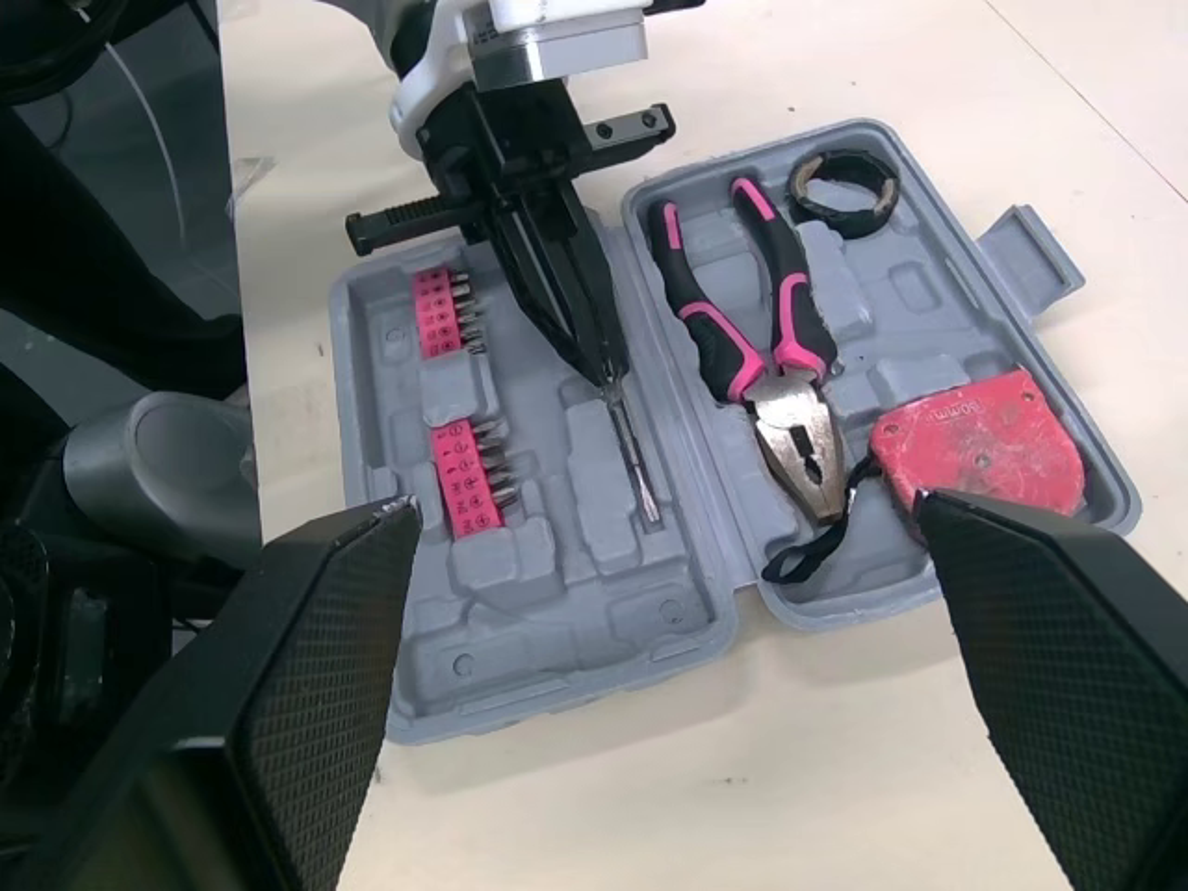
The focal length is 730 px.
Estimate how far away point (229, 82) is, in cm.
43.4
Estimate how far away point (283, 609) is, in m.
0.065
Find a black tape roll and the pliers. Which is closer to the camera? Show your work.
Black tape roll: pixel (847, 166), depth ≈ 31.2 cm
Pliers: pixel (789, 413), depth ≈ 25.5 cm
Compare the depths: 25.5 < 31.2
Closer to the camera: pliers
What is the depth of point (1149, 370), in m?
0.261
